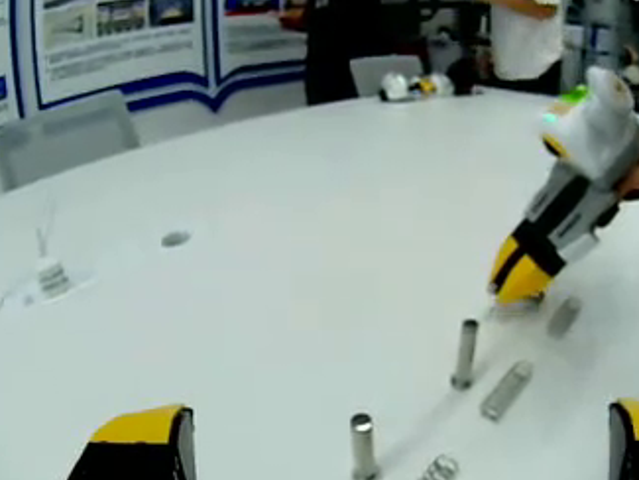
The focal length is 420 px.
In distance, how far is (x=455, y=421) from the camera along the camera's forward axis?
0.830 ft

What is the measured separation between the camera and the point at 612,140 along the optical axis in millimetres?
235

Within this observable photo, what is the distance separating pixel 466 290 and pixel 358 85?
1232 millimetres

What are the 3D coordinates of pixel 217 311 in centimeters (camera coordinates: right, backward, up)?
(-9.9, -38.6, -6.8)

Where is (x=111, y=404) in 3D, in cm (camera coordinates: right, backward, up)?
(-17.0, -28.4, -12.9)

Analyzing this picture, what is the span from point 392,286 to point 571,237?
0.589 feet

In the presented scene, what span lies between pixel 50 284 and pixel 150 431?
409mm

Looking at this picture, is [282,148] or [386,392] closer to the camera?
[386,392]

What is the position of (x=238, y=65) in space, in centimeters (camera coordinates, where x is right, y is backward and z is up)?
(-50.8, -229.3, 101.2)

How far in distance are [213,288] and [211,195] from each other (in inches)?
10.42

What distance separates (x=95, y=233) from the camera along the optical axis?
558 millimetres

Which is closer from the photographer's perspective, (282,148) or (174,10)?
(282,148)

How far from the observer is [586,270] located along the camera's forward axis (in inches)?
15.18

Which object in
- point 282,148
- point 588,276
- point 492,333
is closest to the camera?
point 492,333

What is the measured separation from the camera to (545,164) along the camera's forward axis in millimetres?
702

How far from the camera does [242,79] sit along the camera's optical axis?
7.681 ft

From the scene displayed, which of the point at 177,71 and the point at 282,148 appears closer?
the point at 282,148

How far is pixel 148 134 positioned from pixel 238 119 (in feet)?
1.920

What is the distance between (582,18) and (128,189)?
2.941m

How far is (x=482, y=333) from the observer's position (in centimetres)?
32.7

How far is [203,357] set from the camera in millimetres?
332

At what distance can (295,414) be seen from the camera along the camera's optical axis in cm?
27.5

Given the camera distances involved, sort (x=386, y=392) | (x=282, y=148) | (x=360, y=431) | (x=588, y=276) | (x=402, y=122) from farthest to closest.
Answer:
(x=402, y=122)
(x=282, y=148)
(x=588, y=276)
(x=386, y=392)
(x=360, y=431)
